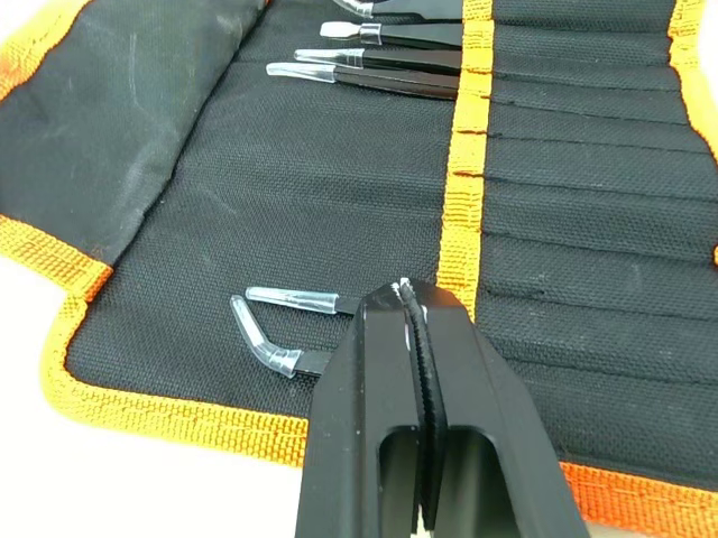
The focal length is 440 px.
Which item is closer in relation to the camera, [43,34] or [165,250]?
[165,250]

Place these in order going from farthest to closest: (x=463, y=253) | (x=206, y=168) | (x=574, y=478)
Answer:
(x=206, y=168)
(x=463, y=253)
(x=574, y=478)

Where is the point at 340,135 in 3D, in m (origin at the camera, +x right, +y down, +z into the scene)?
(-0.006, -0.040, 0.136)

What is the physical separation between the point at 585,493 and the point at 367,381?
5.4cm

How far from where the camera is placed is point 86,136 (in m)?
0.133

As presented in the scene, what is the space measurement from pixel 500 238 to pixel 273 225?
0.196 ft

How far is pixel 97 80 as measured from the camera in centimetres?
13.7

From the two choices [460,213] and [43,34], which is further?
[43,34]

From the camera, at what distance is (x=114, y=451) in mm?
100

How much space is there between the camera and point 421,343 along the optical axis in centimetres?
7.4

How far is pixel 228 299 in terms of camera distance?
0.110 meters

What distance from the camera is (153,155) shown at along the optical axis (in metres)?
0.131

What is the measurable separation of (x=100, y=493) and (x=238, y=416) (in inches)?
1.38

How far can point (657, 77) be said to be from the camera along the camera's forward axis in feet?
0.442

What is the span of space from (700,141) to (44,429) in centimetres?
18.3

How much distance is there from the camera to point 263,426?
95 mm

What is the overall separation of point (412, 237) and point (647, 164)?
0.065 metres

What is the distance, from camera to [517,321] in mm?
101

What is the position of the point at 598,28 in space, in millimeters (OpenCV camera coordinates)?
(79, -79, 146)

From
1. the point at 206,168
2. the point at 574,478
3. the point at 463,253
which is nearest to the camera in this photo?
the point at 574,478

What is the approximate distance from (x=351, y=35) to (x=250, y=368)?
121 mm

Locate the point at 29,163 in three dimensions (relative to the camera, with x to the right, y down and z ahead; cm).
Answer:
(-9.8, -3.0, 13.0)

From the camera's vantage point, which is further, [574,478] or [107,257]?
[107,257]
